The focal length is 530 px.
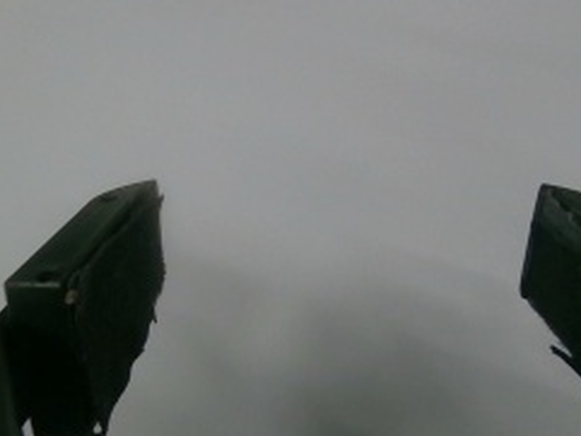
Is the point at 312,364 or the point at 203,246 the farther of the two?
the point at 203,246

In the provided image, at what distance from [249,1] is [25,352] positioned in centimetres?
23.0

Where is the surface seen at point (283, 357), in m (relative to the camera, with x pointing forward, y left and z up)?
(0.154, 0.002, -0.040)

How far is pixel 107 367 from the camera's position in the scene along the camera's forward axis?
0.242 ft

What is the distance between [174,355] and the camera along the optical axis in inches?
6.06

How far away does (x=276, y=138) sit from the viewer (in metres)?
0.204

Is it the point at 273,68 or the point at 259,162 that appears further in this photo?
the point at 273,68

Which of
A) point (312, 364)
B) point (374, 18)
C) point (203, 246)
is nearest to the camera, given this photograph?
point (312, 364)

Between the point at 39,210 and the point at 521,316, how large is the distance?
16.3cm

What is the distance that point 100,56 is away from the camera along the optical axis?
23.2cm

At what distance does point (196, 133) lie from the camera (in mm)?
205

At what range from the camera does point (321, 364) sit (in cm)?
15.3

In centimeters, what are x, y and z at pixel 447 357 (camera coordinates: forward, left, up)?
(15.5, -4.6, -4.1)

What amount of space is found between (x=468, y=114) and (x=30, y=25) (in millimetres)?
206

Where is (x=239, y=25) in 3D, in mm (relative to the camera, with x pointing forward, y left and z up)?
(247, 24, 93)

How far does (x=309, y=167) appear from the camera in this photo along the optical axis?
19.6cm

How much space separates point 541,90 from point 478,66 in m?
0.028

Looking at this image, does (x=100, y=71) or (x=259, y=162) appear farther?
(x=100, y=71)

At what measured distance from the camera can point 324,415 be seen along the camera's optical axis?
5.71 inches

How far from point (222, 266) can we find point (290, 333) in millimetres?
32

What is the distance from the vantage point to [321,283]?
168 millimetres

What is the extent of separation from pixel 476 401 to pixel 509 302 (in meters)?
0.035

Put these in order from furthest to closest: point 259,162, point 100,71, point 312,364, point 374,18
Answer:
point 374,18 → point 100,71 → point 259,162 → point 312,364
